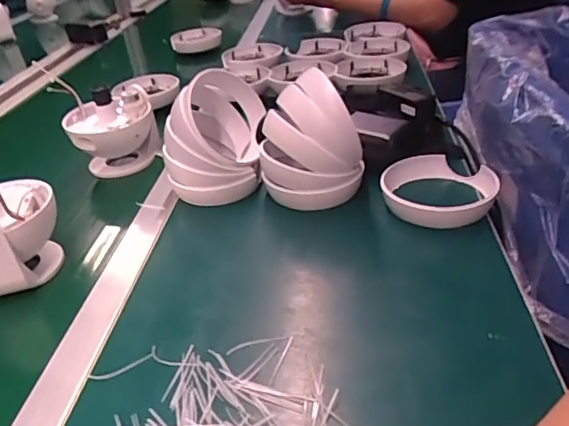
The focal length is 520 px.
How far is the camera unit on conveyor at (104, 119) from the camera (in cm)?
71.8
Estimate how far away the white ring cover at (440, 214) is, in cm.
56.1
